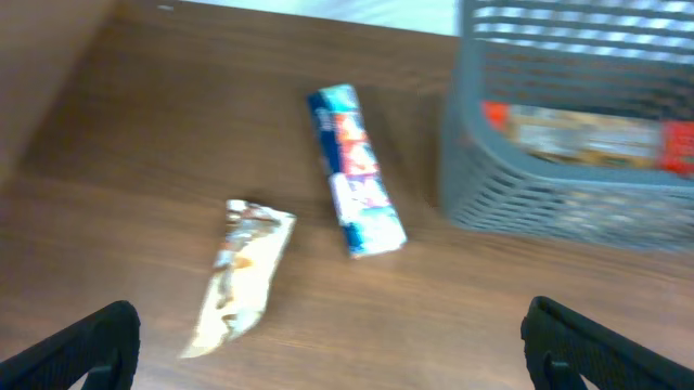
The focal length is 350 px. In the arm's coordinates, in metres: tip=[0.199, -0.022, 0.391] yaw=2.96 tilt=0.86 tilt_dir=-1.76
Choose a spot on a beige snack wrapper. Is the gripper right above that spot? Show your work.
Beige snack wrapper: at (258, 225)
Where the gripper would land: (342, 340)
Error right in the image ≈ -0.115 m
Error up in the image ≈ 0.140 m
Image right, in the arm's axes = (cos(yaw), sin(yaw)) = (cos(2.96), sin(2.96)) = (-0.984, 0.181)
Image up, in the arm's axes = (-sin(yaw), cos(yaw)) = (-0.181, -0.984)
Move = error right × image right + error up × image up = -0.115 × (-0.984, 0.181) + 0.140 × (-0.181, -0.984) = (0.088, -0.159) m
Goal = tip + move = (0.199, -0.022) + (0.088, -0.159) = (0.287, -0.181) m
Distance to move = √(0.088² + (-0.159)²) = 0.182 m
Lined up (within 0.02 m)? 0.182 ≥ 0.02, so no
